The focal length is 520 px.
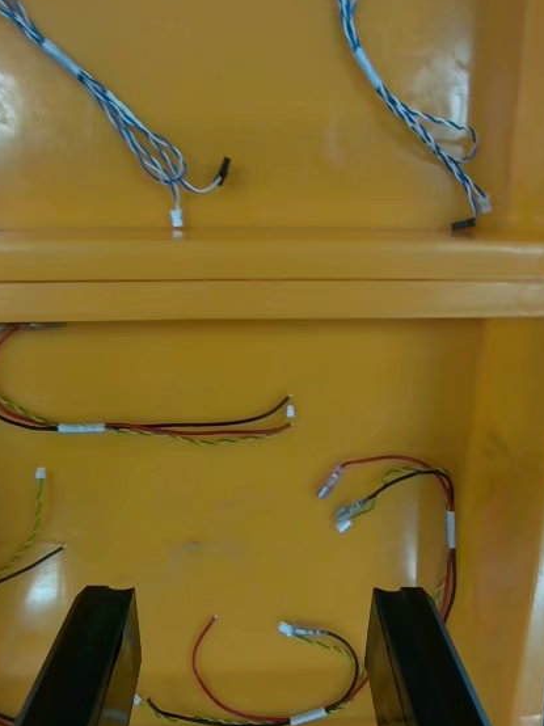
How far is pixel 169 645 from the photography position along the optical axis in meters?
0.312

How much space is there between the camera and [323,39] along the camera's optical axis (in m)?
0.236

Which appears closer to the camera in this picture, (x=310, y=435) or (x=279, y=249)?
(x=279, y=249)

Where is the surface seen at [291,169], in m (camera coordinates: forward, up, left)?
(0.249, 0.094, -0.009)

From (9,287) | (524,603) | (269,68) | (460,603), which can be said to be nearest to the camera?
(9,287)

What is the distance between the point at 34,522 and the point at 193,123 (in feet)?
0.747

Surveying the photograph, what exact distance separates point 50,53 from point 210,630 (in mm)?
320

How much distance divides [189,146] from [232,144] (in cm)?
2.1

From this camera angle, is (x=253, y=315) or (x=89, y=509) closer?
(x=253, y=315)

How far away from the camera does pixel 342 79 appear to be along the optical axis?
241 millimetres

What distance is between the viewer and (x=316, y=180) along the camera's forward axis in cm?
25.2

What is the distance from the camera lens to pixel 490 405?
275 millimetres

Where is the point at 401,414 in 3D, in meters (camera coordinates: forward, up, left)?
(0.287, -0.028, -0.071)

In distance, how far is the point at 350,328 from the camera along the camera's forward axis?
273mm

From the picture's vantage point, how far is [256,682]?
12.76 inches

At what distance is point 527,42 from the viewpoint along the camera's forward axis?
0.797ft

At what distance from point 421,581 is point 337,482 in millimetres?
86

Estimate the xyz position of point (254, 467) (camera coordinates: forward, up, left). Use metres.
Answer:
(0.287, -0.057, 0.010)

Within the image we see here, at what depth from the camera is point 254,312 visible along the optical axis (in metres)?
0.202

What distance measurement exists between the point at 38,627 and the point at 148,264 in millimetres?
240

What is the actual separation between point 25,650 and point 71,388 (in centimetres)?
16.9

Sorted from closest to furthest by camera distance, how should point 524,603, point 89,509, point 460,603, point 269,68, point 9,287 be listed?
point 9,287 → point 269,68 → point 524,603 → point 89,509 → point 460,603

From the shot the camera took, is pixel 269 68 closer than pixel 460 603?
Yes
